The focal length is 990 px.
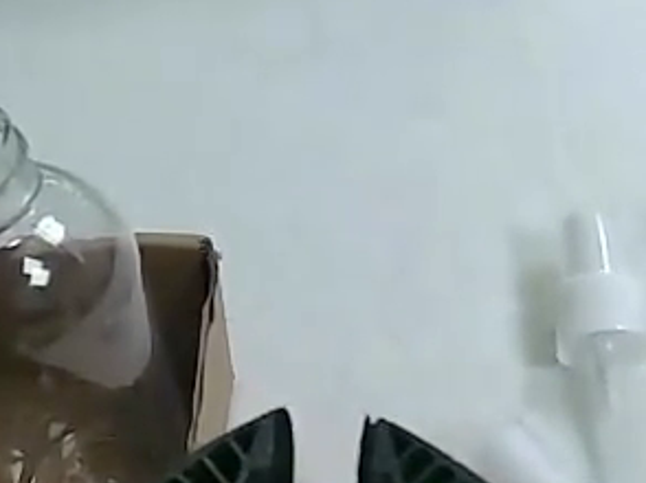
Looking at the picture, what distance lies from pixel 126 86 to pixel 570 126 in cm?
14.2

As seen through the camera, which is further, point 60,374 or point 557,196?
point 557,196

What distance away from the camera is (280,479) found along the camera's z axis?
13.8 centimetres

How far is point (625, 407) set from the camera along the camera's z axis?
240 millimetres

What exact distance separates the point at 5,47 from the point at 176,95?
6.4 centimetres

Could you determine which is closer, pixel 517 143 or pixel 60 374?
pixel 60 374

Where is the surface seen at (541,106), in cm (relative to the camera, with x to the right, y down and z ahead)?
(6.9, -4.3, 31.4)

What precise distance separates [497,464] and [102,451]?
97 millimetres

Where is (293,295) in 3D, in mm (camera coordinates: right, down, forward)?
(-8, 15, 267)

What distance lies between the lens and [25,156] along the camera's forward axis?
137 mm

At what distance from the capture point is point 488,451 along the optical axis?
23.4 centimetres

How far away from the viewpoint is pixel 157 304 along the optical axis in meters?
0.216

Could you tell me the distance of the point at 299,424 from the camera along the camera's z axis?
0.790ft

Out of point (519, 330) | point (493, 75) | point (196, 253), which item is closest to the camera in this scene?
point (196, 253)

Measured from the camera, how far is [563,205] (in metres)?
0.285

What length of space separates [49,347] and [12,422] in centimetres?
2.3

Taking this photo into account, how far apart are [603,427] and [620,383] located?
0.045 feet

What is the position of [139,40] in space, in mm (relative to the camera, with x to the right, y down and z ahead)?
(-62, -67, 340)

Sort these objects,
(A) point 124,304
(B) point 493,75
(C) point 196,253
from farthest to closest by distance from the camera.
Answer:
(B) point 493,75
(C) point 196,253
(A) point 124,304

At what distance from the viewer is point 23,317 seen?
149mm

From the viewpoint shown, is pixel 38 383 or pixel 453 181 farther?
pixel 453 181

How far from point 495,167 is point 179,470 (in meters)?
0.191

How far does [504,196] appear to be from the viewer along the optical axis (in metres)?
0.289
